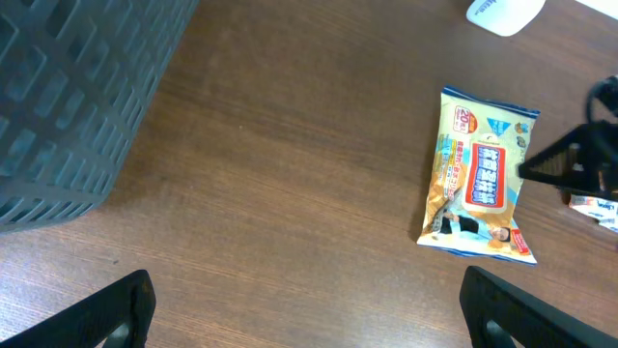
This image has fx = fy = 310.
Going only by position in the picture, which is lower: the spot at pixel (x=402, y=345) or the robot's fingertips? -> The spot at pixel (x=402, y=345).
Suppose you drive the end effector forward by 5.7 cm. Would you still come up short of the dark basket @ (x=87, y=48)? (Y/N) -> Y.
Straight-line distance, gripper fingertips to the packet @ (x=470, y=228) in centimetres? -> 35.0
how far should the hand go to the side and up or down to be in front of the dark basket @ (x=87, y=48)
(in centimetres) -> 13.2 to the left, 5.8 up
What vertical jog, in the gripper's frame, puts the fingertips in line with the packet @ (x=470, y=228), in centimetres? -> 15.5 down
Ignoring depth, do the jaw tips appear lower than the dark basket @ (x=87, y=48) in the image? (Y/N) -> Y.
